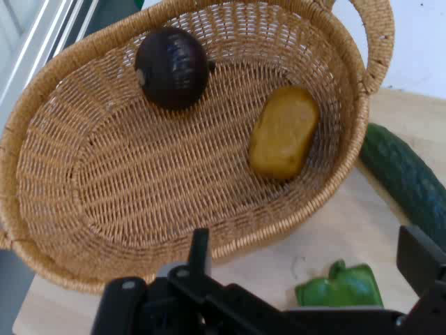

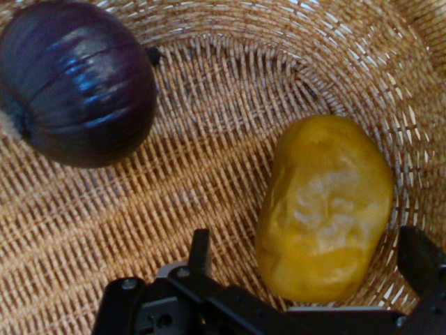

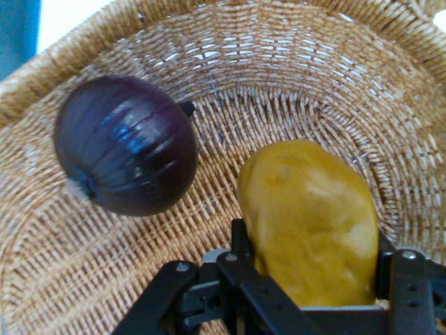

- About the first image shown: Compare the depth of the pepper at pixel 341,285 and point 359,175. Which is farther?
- Ranking the pepper at pixel 341,285 and point 359,175 by depth, the farther comes out as point 359,175.
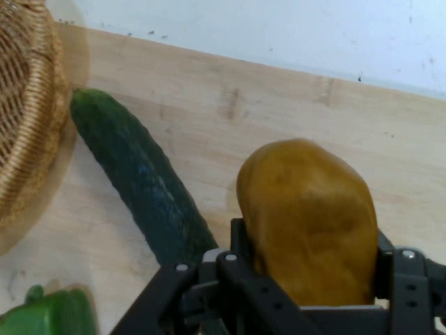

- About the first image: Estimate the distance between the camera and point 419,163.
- In camera coordinates, point 419,163 has a depth of 37.5 cm.
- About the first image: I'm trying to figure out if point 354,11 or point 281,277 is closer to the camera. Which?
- Between point 354,11 and point 281,277, the lens is nearest to point 281,277.
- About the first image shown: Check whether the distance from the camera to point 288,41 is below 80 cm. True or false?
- true
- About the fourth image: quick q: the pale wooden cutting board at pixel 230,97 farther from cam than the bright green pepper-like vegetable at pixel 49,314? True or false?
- true
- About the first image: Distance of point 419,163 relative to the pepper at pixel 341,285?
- The distance from the pepper at pixel 341,285 to point 419,163 is 13.2 cm.
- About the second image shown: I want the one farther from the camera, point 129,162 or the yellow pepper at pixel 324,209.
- Of point 129,162 and the yellow pepper at pixel 324,209, the one farther from the camera is point 129,162.
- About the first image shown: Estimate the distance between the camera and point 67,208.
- By my estimate, point 67,208 is 44.2 cm from the camera.
